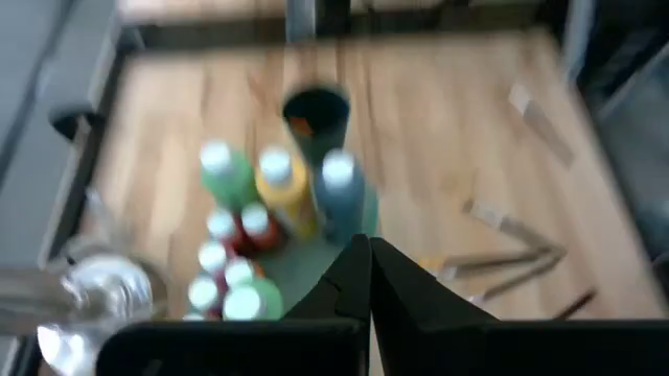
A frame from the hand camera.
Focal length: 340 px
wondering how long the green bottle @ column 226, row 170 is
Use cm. 6.9 cm
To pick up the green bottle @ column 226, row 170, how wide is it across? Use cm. 4.7 cm
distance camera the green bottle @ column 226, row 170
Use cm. 30.9 cm
